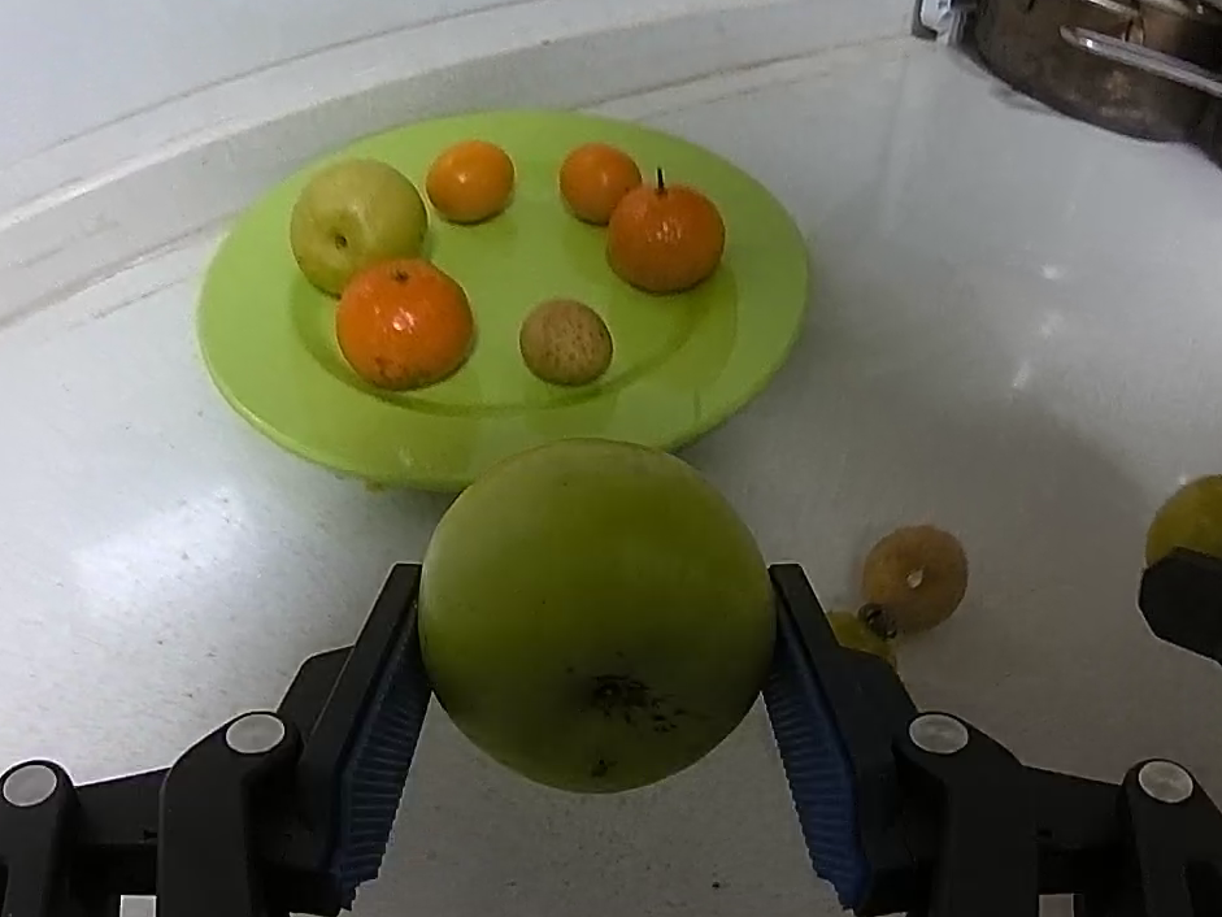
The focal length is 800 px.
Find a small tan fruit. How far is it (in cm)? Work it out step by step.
Position in the image: (566, 343)
Edge pixels: (518, 342), (612, 342)
Size in the image = 612 - 518 = 94 px
Physical size ~ 2.9 cm
Distance from the camera = focal length * physical size / size in the image = 800 * 2.9 / 94 = 24.7 cm
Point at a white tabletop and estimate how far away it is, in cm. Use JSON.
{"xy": [1060, 330], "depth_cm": 28.7}
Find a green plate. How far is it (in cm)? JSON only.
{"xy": [735, 330], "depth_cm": 26.0}
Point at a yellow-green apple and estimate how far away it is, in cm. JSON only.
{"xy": [359, 222], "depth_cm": 25.9}
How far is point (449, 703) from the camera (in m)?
0.10
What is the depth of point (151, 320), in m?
0.29
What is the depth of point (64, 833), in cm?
5.8
